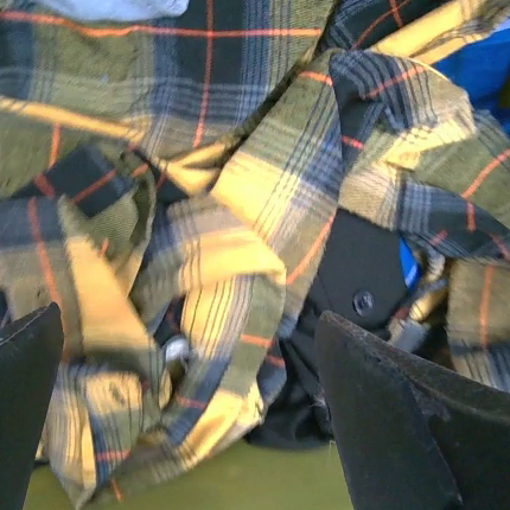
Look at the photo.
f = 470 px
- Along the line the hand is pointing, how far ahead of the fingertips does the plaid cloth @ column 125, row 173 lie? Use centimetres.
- The forward offset of the plaid cloth @ column 125, row 173 from the gripper's fingertips along the approach axis is 5.9 centimeters.
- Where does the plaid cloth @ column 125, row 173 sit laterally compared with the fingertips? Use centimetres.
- In the left-right direction, the plaid cloth @ column 125, row 173 is displaced from the claw by 2.4 centimeters left.
